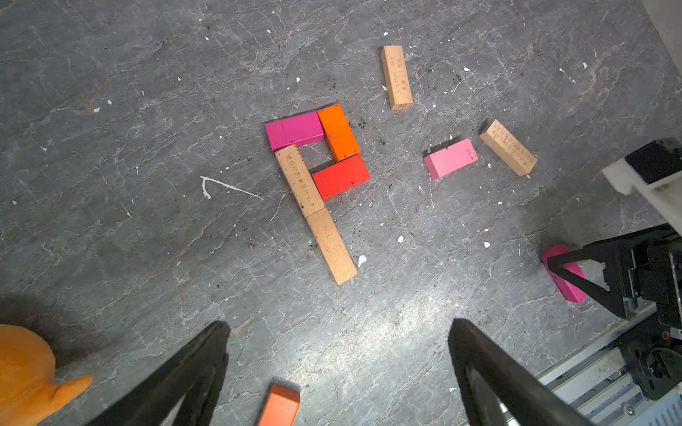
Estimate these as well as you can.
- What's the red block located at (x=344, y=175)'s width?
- 1.2 inches
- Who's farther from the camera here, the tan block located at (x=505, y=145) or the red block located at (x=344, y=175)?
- The tan block
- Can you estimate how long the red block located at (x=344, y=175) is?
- 2.3 inches
